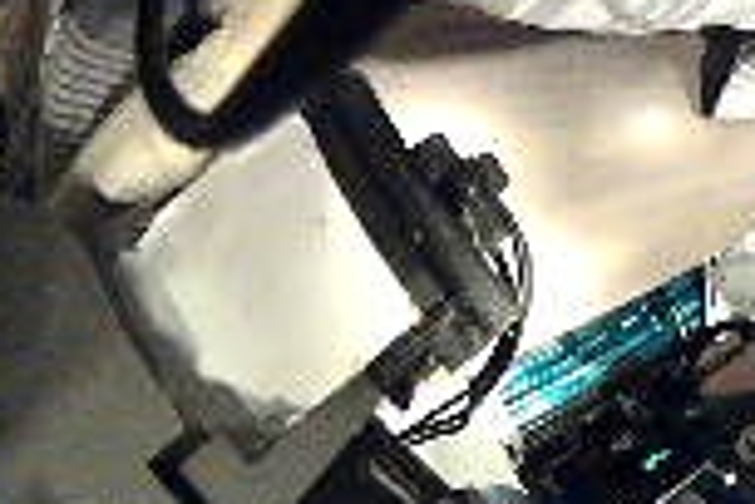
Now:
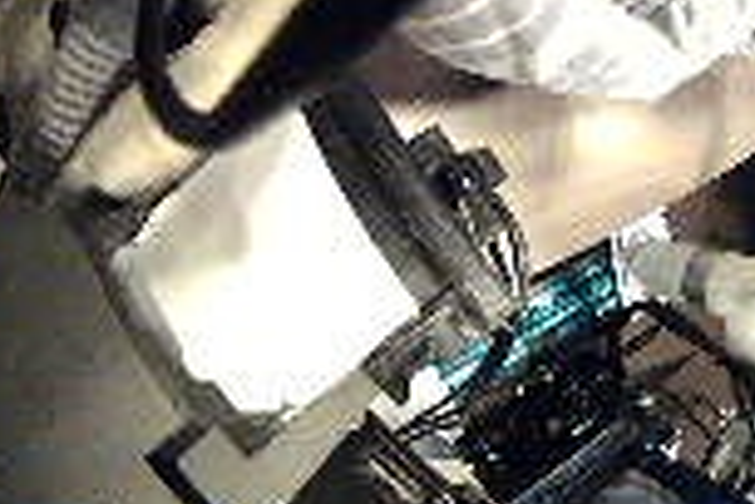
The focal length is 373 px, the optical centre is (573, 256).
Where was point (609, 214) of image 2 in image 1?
[719, 229]
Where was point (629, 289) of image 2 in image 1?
[716, 308]
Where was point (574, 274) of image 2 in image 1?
[661, 294]
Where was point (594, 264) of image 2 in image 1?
[682, 284]
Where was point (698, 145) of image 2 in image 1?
out of view
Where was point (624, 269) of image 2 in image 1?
[713, 287]
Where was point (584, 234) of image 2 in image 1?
[692, 252]
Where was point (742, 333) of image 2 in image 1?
out of view
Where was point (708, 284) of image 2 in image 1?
out of view
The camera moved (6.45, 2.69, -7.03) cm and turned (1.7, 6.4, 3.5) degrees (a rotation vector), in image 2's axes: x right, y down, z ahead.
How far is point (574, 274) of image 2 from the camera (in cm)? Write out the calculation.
Same point in image 1: (661, 294)
Lens distortion: small
Corrected for the turn = (661, 294) rotated by (-1.7, -6.4, -3.5) degrees = (621, 300)
Shift in x = 621 - 574 = 47 px
Pixels from centre = 621 - 573 = 48 px
Depth = (focal length * move right - pixels from centre * move ahead) / shift = (373 * 6.45 - 48 * (-7.03)) / 47 = (2405.85 - (-337.44)) / 47 = 2743.29 / 47 = 58.4 cm
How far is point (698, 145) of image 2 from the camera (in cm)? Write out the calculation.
Same point in image 1: out of view, so can't triangulate
Depth ~ 54.8 cm
